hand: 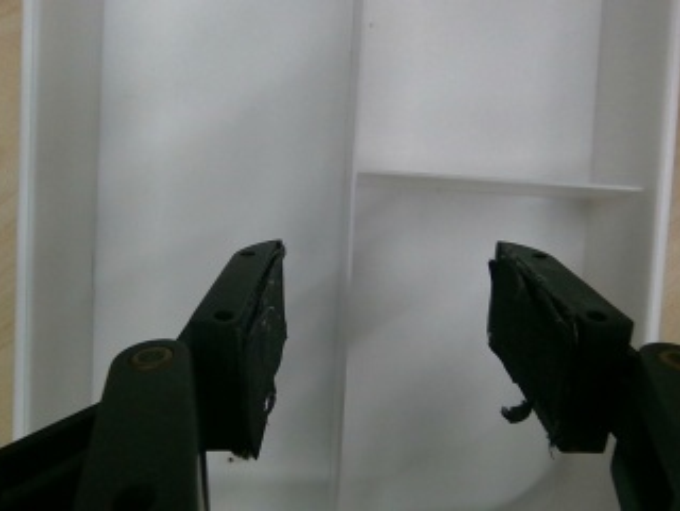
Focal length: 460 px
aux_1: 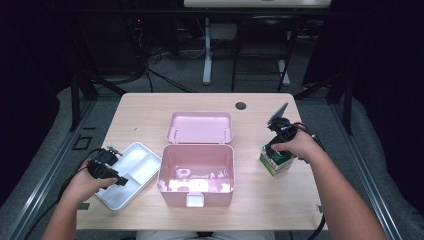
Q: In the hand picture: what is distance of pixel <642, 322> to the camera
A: It's about 13.5 cm away.
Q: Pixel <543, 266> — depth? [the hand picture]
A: That's 9.1 cm.
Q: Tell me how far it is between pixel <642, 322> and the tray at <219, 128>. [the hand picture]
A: Somewhere around 14.0 cm.
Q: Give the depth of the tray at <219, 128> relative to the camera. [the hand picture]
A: I'd estimate 14.1 cm.
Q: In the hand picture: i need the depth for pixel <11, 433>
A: Around 14.2 cm.
